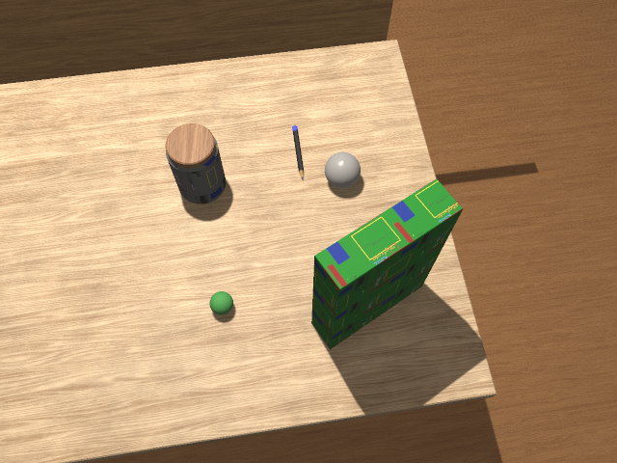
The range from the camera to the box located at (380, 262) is 74 cm.
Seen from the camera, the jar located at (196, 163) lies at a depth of 98 cm.
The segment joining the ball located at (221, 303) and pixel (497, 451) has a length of 113 cm.
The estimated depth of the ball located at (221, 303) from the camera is 99 cm.
